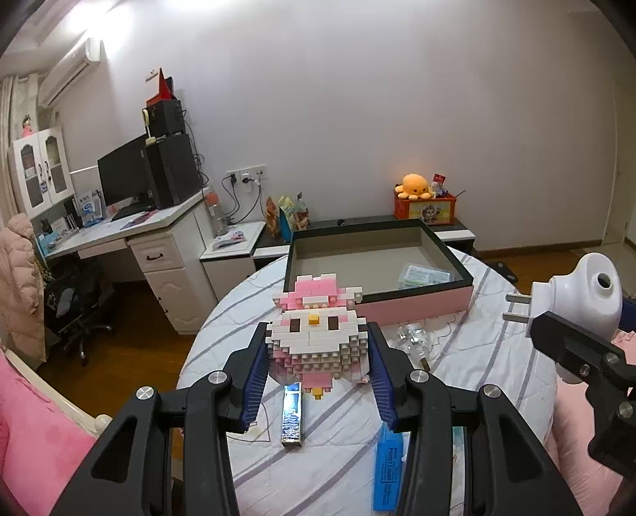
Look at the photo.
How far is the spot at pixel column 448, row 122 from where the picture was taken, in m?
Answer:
The depth is 1.20 m.
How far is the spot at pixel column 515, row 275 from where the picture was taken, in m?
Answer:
The depth is 1.38 m.
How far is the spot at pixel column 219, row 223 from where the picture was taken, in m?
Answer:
The depth is 1.43 m.
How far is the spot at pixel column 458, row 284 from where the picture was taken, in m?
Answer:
The depth is 0.32 m.
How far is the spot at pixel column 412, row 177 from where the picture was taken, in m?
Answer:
The depth is 1.24 m.
